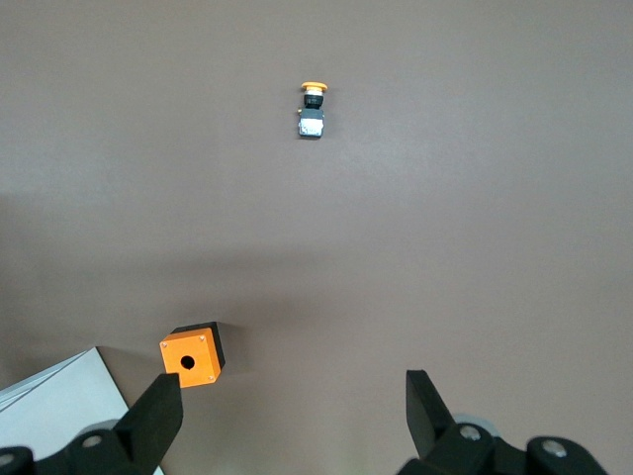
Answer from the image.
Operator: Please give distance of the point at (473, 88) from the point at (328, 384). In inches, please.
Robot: Roughly 21.0 inches.
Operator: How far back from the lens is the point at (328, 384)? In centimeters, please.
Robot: It's 65.1 centimeters away.
